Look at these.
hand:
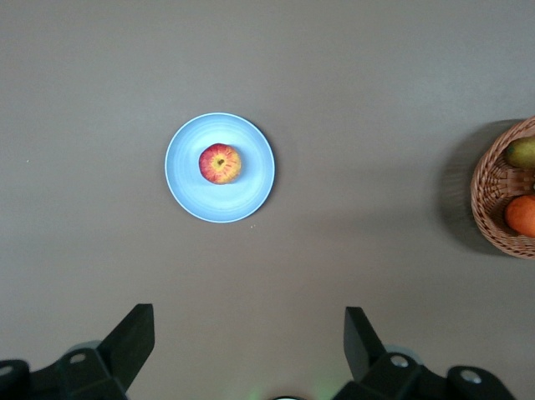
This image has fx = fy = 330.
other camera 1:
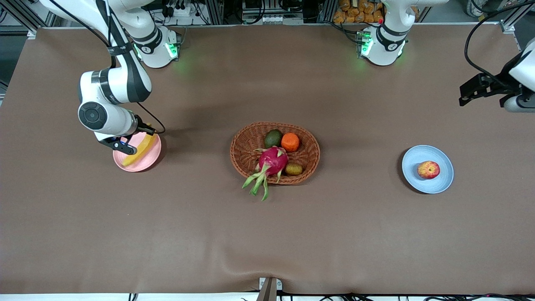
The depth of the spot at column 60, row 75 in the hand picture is 59 cm.
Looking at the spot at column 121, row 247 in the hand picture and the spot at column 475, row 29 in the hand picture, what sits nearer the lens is the spot at column 475, row 29 in the hand picture.
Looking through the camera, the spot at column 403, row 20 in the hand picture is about 54 cm away.
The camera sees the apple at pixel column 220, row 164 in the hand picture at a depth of 55 cm.
